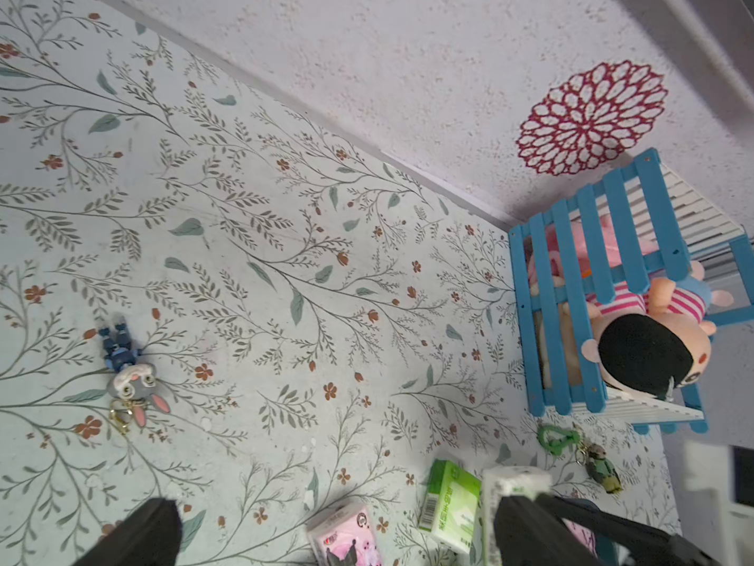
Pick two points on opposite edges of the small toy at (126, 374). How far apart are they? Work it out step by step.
True size: about 7.5 cm
Edge pixels: (113, 336), (145, 425)
Apparent size = sqrt((145 - 113)^2 + (425 - 336)^2) = 95 px
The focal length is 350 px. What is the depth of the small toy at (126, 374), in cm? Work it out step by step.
Distance from the camera = focal length * true size / apparent size = 350 * 7.5 / 95 = 27.6 cm
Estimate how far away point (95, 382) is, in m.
0.28
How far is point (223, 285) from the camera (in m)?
0.35
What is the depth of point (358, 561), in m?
0.31
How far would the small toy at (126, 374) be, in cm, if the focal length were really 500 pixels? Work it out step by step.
Distance from the camera = focal length * true size / apparent size = 500 * 7.5 / 95 = 39.5 cm
